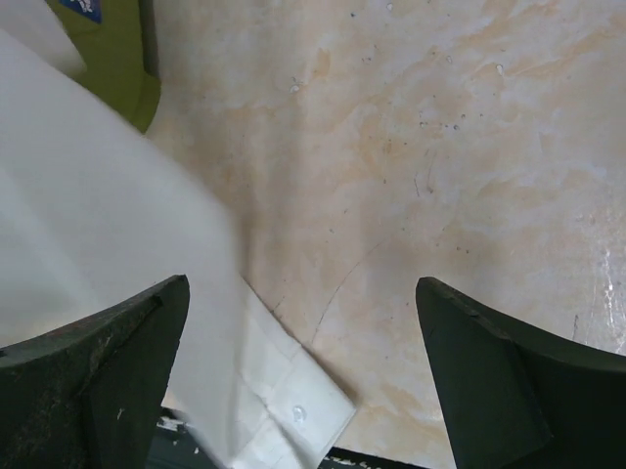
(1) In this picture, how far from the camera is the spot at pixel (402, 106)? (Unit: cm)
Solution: 24.8 cm
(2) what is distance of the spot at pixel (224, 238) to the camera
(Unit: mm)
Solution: 316 mm
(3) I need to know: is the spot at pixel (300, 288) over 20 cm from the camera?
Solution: yes
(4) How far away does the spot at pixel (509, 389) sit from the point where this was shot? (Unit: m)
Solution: 0.084 m
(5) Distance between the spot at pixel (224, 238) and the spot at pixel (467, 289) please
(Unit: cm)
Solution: 18.9 cm
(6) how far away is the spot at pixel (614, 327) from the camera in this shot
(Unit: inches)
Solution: 7.8 in
